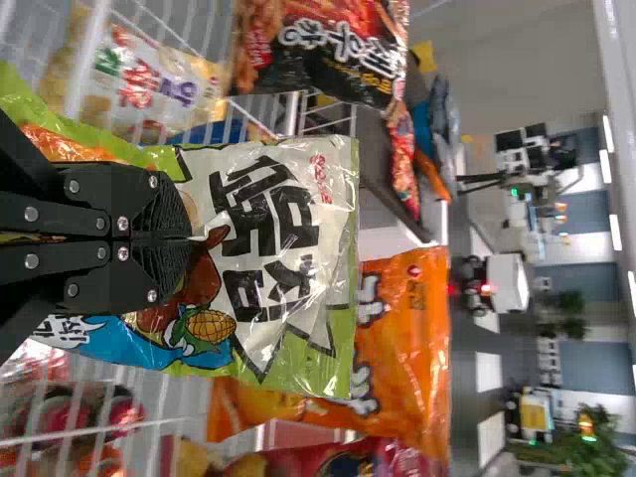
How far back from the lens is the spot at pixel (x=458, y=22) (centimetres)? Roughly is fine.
165 cm
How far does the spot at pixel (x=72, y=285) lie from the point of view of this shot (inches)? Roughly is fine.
4 in
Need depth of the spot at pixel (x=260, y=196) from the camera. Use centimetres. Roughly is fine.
20 cm
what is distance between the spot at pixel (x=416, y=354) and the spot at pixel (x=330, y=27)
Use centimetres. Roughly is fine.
33 cm
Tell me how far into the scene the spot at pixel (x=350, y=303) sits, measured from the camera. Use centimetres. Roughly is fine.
20 cm
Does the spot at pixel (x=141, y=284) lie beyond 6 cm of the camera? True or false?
True
